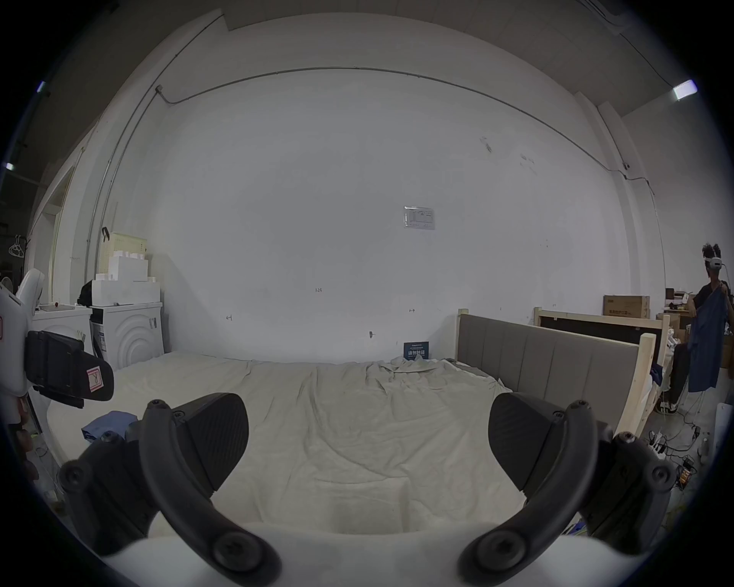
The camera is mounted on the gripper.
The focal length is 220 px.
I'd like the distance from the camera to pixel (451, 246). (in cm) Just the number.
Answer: 144.3
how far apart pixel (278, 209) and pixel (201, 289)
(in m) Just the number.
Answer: 0.805
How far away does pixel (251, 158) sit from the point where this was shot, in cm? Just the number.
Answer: 130.6
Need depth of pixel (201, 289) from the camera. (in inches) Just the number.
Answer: 50.4
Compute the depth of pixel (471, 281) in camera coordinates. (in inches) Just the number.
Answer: 57.3
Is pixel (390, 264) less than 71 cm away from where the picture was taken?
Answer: no
